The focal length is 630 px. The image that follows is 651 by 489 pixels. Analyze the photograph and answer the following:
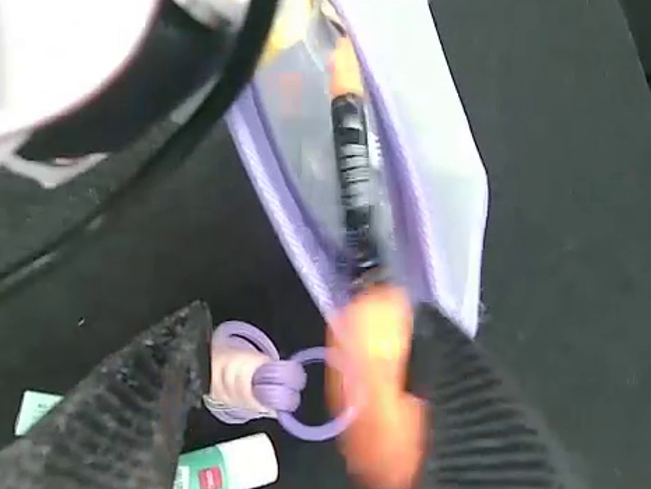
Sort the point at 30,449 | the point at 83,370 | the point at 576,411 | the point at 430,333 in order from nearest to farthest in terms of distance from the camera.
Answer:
the point at 30,449, the point at 430,333, the point at 83,370, the point at 576,411

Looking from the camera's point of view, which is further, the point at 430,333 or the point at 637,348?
the point at 637,348

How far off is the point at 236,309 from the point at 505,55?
0.21 m

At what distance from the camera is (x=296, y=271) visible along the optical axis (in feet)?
0.97

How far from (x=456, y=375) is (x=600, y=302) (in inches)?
11.01

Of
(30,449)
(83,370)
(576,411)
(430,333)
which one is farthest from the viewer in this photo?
(576,411)

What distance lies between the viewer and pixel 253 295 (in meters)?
0.29

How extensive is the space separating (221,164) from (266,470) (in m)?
0.14

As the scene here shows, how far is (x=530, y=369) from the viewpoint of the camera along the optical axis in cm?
33.5

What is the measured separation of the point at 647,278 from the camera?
14.83 inches

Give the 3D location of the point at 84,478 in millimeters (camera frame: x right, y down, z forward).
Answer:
(-33, 32, 85)

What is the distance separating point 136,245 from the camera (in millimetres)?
265

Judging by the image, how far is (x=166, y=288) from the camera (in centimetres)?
26.9

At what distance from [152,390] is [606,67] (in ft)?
1.20

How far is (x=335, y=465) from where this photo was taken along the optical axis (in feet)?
0.95

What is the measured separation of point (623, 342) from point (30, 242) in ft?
1.01

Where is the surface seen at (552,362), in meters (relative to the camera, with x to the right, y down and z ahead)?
(0.117, 0.061, 0.341)

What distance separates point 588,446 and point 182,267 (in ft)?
0.76

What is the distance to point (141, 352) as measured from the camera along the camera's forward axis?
0.374 ft

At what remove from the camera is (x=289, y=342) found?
289 mm

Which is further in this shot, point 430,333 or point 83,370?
point 83,370

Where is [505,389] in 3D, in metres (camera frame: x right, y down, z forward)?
(0.029, 0.024, 0.107)

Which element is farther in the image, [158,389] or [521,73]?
[521,73]
